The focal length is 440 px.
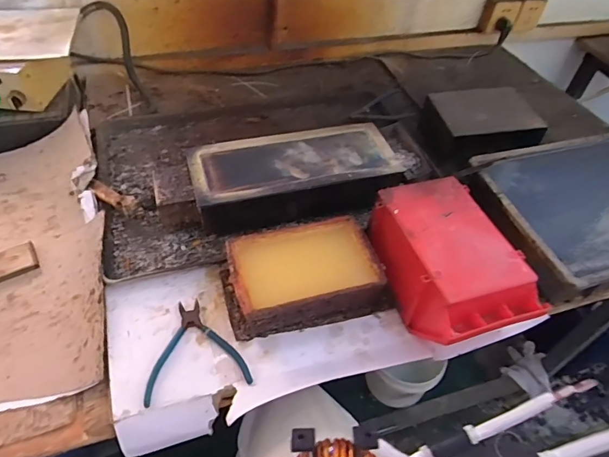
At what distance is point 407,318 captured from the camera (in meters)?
0.61

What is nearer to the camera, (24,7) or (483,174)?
(483,174)

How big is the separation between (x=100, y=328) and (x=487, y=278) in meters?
0.51

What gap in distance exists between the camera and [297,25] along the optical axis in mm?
1079

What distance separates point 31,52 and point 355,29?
2.475 feet

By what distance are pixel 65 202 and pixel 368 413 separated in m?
1.04

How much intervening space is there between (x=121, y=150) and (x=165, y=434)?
532 mm

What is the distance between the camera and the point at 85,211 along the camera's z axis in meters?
0.71

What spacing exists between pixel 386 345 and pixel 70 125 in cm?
68.7

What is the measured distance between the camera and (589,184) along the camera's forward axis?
0.83 meters

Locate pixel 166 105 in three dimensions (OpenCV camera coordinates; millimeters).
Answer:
(-308, -274, 979)

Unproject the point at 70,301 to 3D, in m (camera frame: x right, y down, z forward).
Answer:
(-0.338, 0.106, 0.640)

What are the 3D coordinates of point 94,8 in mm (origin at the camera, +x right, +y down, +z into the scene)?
(-434, -454, 911)

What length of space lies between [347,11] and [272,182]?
0.67m

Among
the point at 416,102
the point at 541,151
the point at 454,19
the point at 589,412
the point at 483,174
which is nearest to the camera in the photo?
the point at 483,174

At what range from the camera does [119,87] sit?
1002 mm

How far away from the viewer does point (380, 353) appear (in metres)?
0.59

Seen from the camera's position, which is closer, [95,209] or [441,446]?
[441,446]

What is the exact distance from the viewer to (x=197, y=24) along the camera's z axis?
102.6 centimetres

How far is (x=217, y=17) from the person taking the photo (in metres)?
1.02

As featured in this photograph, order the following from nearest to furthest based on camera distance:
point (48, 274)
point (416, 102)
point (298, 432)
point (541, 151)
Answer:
point (298, 432), point (48, 274), point (541, 151), point (416, 102)

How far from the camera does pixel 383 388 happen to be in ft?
4.30

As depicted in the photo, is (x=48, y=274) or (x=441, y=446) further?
(x=48, y=274)
